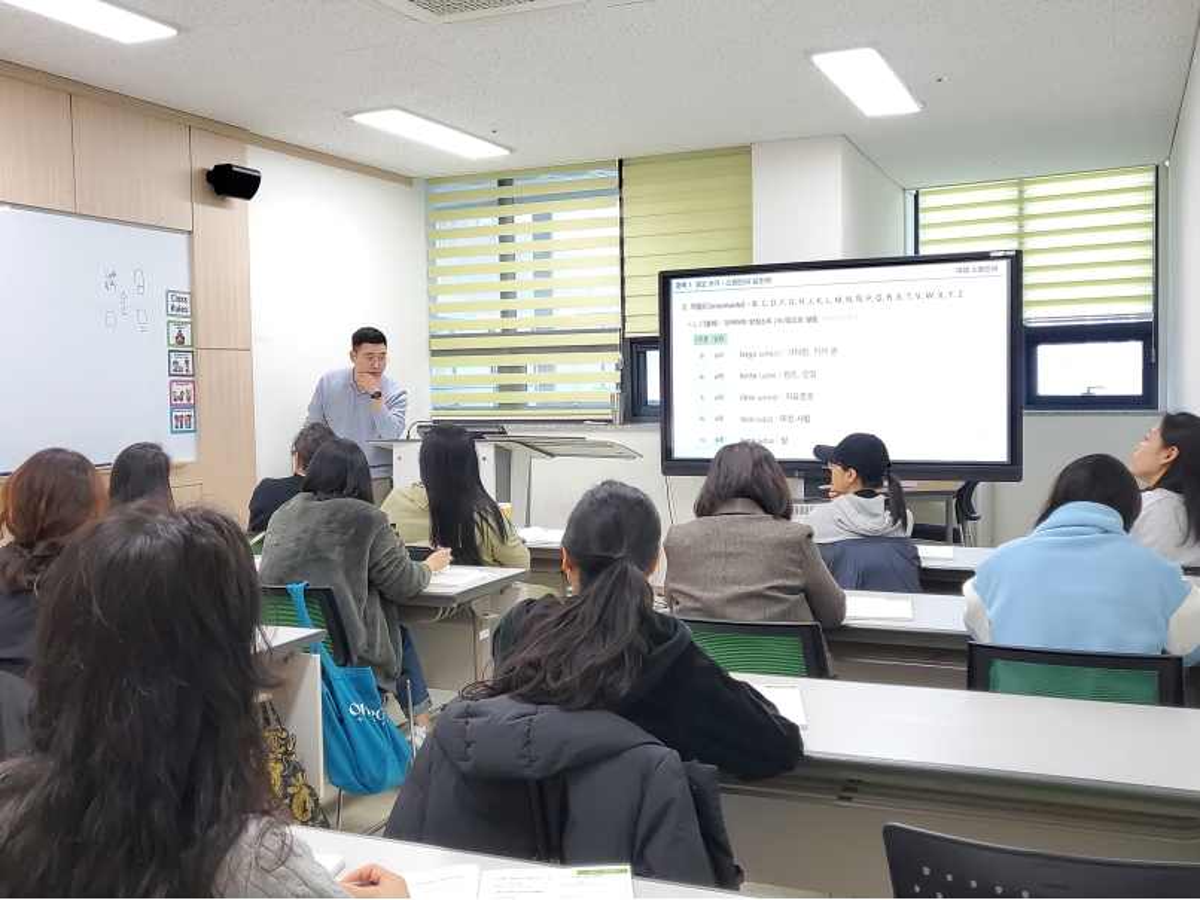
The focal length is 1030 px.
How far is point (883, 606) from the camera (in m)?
2.90
